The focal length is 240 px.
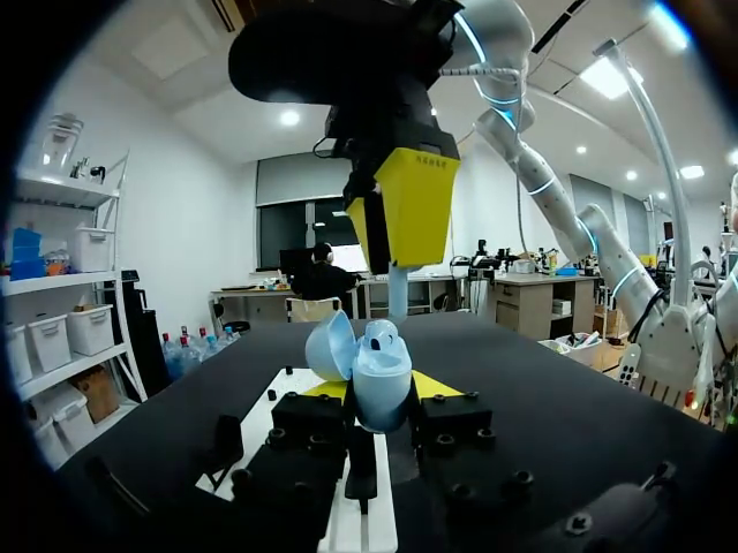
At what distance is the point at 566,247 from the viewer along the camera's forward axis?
1.724 ft

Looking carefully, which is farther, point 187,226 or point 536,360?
point 187,226

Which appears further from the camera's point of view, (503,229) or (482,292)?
(503,229)

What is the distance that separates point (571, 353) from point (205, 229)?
11.584ft

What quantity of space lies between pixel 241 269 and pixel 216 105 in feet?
6.69

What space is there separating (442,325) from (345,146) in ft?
1.80

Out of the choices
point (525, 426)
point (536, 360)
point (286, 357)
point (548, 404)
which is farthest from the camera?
point (286, 357)

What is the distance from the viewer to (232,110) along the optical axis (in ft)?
5.04

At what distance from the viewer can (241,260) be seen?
2789mm

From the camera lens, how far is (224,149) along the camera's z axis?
2.19 m

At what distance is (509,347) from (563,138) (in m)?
3.09

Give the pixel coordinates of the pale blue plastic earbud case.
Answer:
(381,363)

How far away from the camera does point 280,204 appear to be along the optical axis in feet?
9.52

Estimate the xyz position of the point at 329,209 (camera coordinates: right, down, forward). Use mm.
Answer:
(-652, -924, 2959)

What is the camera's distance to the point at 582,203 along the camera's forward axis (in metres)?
2.82

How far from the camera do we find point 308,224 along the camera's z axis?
9.648 feet

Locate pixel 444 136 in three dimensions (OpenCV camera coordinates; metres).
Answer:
(0.023, -0.052, 0.074)

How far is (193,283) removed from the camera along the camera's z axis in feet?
6.26
